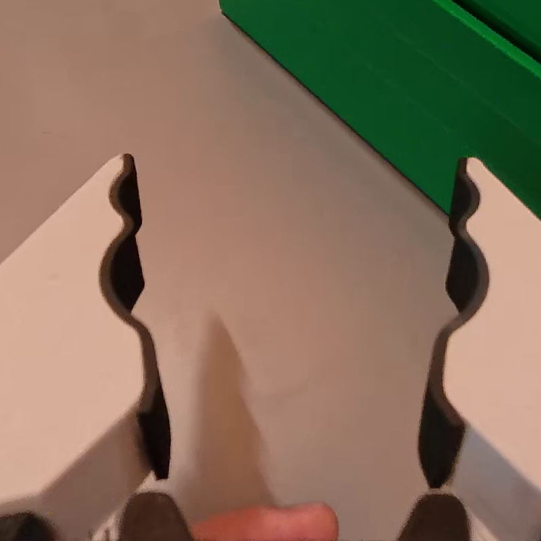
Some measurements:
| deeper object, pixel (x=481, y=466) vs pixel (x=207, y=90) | pixel (x=207, y=90) |
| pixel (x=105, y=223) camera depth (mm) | 107 |
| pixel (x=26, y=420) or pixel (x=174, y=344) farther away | pixel (x=174, y=344) |
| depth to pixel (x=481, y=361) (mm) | 78 |
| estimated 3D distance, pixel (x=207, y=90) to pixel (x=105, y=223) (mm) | 181 |
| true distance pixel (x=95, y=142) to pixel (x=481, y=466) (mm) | 230 |
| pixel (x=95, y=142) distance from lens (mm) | 254 |
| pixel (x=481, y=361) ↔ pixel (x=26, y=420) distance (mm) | 61 |
